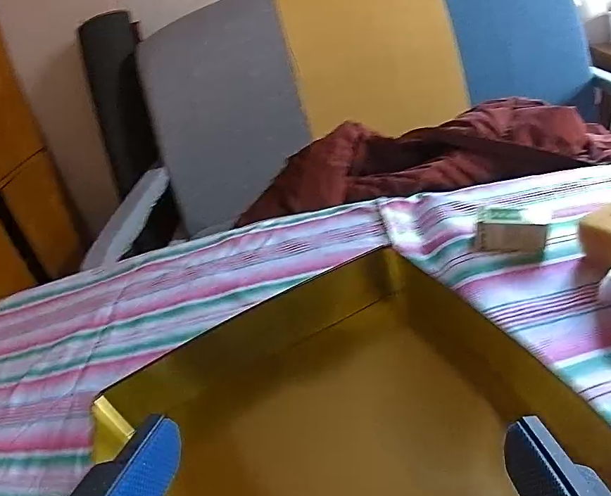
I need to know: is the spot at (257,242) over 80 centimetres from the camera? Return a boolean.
false

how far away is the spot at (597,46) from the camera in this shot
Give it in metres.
1.083 metres

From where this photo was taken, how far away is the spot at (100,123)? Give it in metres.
1.110 metres

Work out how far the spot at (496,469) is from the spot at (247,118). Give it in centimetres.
94.1 centimetres

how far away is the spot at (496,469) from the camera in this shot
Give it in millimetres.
216 millimetres

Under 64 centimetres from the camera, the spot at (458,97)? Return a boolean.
false

